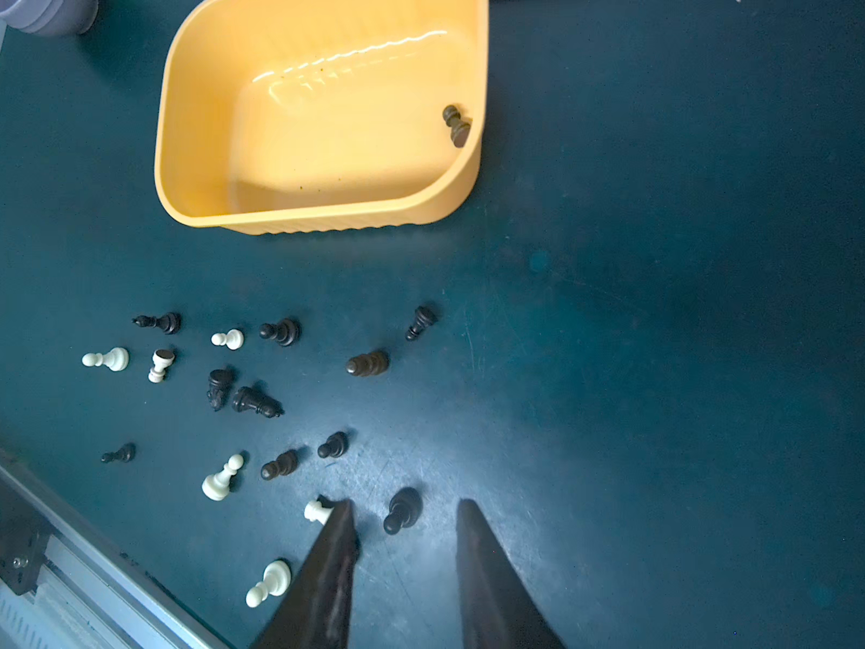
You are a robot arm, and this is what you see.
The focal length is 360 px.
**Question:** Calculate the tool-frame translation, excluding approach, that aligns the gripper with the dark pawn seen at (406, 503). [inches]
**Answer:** 0.3 right, 5.1 down

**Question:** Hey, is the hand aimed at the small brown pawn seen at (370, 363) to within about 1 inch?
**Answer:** no

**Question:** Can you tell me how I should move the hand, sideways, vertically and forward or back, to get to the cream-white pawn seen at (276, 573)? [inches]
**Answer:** 3.6 left, 7.8 down, 4.1 forward

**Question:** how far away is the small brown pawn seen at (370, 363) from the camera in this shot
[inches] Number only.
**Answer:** 9.9

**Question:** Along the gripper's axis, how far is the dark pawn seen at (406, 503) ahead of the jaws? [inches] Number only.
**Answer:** 4.3

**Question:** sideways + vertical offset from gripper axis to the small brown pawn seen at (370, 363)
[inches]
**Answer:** 0.7 left, 2.0 down

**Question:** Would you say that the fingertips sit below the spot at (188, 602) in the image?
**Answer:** no

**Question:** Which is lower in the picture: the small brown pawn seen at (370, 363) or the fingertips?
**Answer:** the fingertips

